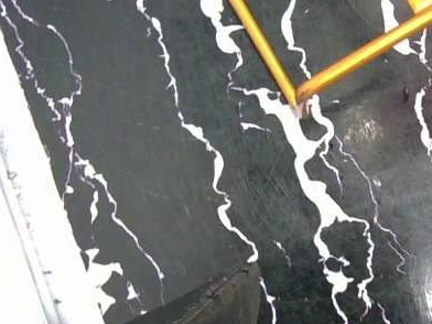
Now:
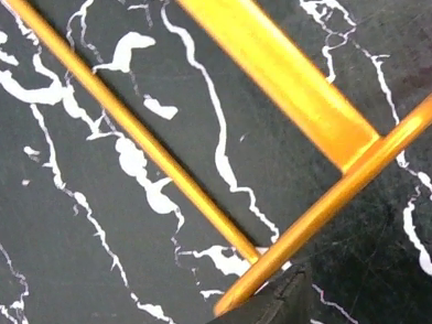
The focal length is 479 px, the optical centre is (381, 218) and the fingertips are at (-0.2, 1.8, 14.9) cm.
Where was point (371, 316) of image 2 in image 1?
[376, 170]
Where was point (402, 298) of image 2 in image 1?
[403, 160]
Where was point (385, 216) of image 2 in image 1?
[402, 96]
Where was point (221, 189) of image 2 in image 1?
[280, 45]
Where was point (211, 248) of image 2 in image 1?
[259, 89]
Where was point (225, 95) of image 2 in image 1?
out of view
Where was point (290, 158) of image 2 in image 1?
[341, 35]
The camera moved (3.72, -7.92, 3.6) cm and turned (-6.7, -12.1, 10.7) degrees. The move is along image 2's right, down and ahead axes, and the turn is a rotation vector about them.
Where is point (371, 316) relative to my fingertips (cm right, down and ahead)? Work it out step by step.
Match in image 1: (376, 170)
Lens distortion: small
Without the rotation = (376, 170) rotated by (6.7, 12.1, -10.7) degrees = (464, 103)
Shift in y = 103 - 316 = -213 px
Pixels from centre = 103 - 218 = -115 px
Depth = (focal length × move down - pixels from centre × move ahead) / shift = (479 × (-7.92) - (-115) × 3.6) / (-213) = (-3793.68 - (-414)) / (-213) = -3379.68 / (-213) = 15.9 cm
Right of the camera = (x - centre x) × depth / focal length = (371 - 381) × 15.9 / 479 = -0.3 cm
Down from the camera = (y - centre y) × depth / focal length = (316 - 218) × 15.9 / 479 = 3.3 cm
Offset = (right, down, depth) - fingertips = (-0.3, 3.3, 15.9) - (-0.2, 1.8, 14.9) = (-0.1, 1.5, 1.0) cm
Between the fingers? maybe
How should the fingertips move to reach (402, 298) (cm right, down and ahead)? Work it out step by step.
Match in image 1: (403, 160)
Lens distortion: small
Without the rotation = (403, 160) rotated by (6.7, 12.1, -10.7) degrees = (491, 86)
Shift in y = 86 - 298 = -212 px
Pixels from centre = 86 - 218 = -132 px
Depth = (focal length × move down - pixels from centre × move ahead) / shift = (479 × (-7.92) - (-132) × 3.6) / (-212) = (-3793.68 - (-475.2)) / (-212) = -3318.48 / (-212) = 15.7 cm
Right of the camera = (x - centre x) × depth / focal length = (402 - 381) × 15.7 / 479 = 0.7 cm
Down from the camera = (y - centre y) × depth / focal length = (298 - 218) × 15.7 / 479 = 2.6 cm
Offset = (right, down, depth) - fingertips = (0.7, 2.6, 15.7) - (-0.2, 1.8, 14.9) = (0.9, 0.8, 0.8) cm
Between the fingers? maybe
